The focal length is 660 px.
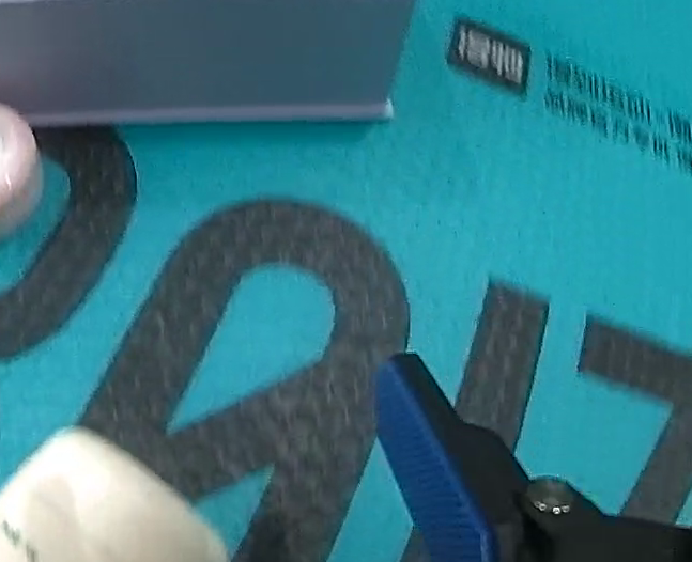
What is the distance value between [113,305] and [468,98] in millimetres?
162

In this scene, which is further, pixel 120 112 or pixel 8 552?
pixel 120 112

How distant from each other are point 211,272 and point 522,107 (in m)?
0.150

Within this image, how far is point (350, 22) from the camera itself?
0.200 metres

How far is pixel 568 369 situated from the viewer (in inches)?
8.56

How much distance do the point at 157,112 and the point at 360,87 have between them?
0.073m

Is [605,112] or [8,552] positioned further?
[605,112]

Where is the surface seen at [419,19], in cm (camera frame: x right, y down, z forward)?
(3.7, -11.4, 27.7)

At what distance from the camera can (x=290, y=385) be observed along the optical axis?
197 millimetres

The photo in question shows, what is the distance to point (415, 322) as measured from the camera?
214 millimetres

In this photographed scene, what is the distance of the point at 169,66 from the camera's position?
20.2cm

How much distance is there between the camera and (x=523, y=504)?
85 millimetres

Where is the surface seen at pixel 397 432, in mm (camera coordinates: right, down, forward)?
(10, 26, 113)

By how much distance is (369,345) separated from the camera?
0.208m

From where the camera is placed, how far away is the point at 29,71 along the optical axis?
7.46 inches

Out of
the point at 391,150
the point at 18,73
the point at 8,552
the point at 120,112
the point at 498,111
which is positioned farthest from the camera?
the point at 498,111

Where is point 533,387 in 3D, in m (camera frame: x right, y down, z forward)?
(0.063, 0.036, 0.212)

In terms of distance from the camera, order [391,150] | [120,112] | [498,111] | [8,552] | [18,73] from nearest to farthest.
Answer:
1. [8,552]
2. [18,73]
3. [120,112]
4. [391,150]
5. [498,111]

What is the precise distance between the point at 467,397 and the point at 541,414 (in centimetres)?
2.7

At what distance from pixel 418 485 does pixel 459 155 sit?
0.166 meters

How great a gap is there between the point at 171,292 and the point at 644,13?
294 mm

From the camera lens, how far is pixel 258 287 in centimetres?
20.8

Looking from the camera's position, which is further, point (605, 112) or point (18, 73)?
point (605, 112)
